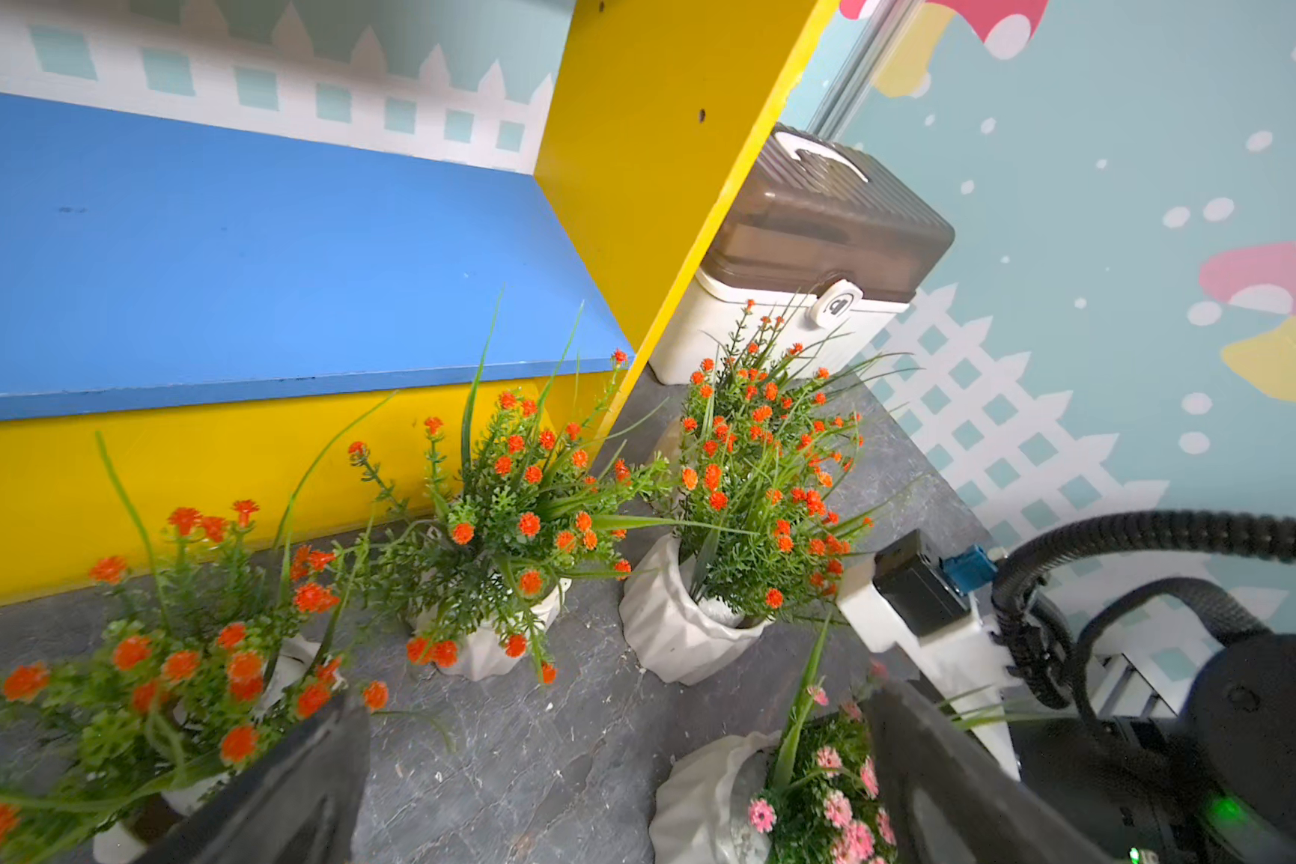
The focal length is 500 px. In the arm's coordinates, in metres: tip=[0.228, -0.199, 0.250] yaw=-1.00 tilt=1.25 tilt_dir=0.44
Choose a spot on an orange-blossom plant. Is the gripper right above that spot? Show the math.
Orange-blossom plant: at (153, 716)
Where the gripper would land: (445, 856)
Offset right in the picture ≈ -0.101 m
Offset up in the picture ≈ 0.013 m
Picture right, in the arm's axes = (cos(yaw), sin(yaw)) = (cos(-1.00), sin(-1.00)) = (0.540, -0.841)
Picture up, in the arm's axes = (-sin(yaw), cos(yaw)) = (0.841, 0.540)
Move = offset right · picture right + offset up · picture up = -0.101 · (0.540, -0.841) + 0.013 · (0.841, 0.540) = (-0.044, 0.092) m
New position = tip + move = (0.228, -0.199) + (-0.044, 0.092) = (0.184, -0.107) m
Length of the move = √((-0.044)² + 0.092²) = 0.102 m
Lined up (within 0.02 m)? 0.102 ≥ 0.02, so no
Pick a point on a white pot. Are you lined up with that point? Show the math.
White pot: at (677, 641)
Where the gripper would land: (445, 856)
Offset right in the picture ≈ 0.115 m
Offset up in the picture ≈ 0.101 m
Picture right, in the arm's axes = (cos(yaw), sin(yaw)) = (cos(-1.00), sin(-1.00)) = (0.540, -0.841)
Picture up, in the arm's axes = (-sin(yaw), cos(yaw)) = (0.841, 0.540)
Move = offset right · picture right + offset up · picture up = 0.115 · (0.540, -0.841) + 0.101 · (0.841, 0.540) = (0.147, -0.042) m
New position = tip + move = (0.228, -0.199) + (0.147, -0.042) = (0.375, -0.241) m
Length of the move = √(0.147² + (-0.042)²) = 0.153 m
Lined up (within 0.02 m)? 0.153 ≥ 0.02, so no
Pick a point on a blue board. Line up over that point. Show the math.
Blue board: at (128, 260)
Where the gripper would land: (445, 856)
Offset right in the picture ≈ -0.203 m
Offset up in the picture ≈ 0.182 m
Picture right, in the arm's axes = (cos(yaw), sin(yaw)) = (cos(-1.00), sin(-1.00)) = (0.540, -0.841)
Picture up, in the arm's axes = (-sin(yaw), cos(yaw)) = (0.841, 0.540)
Move = offset right · picture right + offset up · picture up = -0.203 · (0.540, -0.841) + 0.182 · (0.841, 0.540) = (0.043, 0.269) m
New position = tip + move = (0.228, -0.199) + (0.043, 0.269) = (0.271, 0.070) m
Length of the move = √(0.043² + 0.269²) = 0.272 m
Lined up to begin with (within 0.02 m)? 0.272 ≥ 0.02, so no
